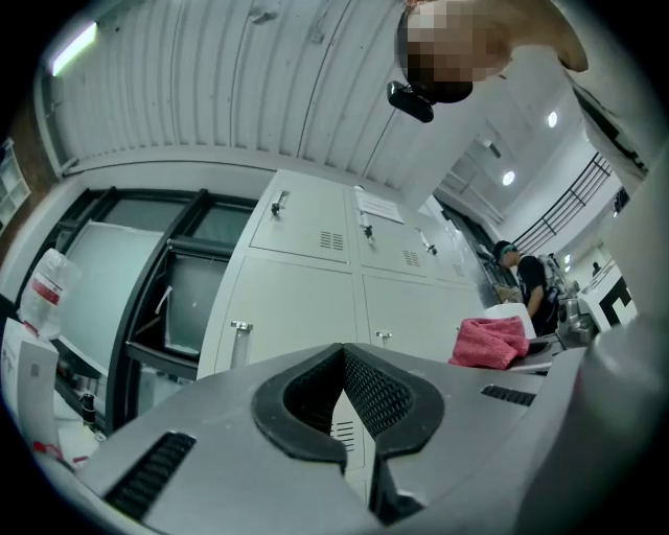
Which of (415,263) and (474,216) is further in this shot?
(474,216)

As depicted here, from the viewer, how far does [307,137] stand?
126.1cm

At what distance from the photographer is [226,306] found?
0.264m

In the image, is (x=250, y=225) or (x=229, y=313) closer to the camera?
(x=229, y=313)

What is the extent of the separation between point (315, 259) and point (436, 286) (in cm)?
42.0

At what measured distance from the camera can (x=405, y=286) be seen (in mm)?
446

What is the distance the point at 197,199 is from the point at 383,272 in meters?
1.844

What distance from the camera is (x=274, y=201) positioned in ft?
1.549

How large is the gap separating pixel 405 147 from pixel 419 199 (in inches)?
22.56

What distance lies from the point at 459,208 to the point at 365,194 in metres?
4.966

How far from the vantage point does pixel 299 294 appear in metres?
0.332

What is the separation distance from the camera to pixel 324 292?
1.166ft

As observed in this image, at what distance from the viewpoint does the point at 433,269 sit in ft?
1.795

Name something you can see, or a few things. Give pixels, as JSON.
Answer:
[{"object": "person", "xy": [528, 286]}, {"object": "cloth", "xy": [488, 342]}]

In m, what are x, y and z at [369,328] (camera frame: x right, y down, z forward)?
(0.071, 0.139, 0.338)

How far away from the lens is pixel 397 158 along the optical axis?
143.3cm

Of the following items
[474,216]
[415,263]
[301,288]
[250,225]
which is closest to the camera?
[301,288]

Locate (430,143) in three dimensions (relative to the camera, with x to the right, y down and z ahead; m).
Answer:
(0.935, -1.254, 1.227)
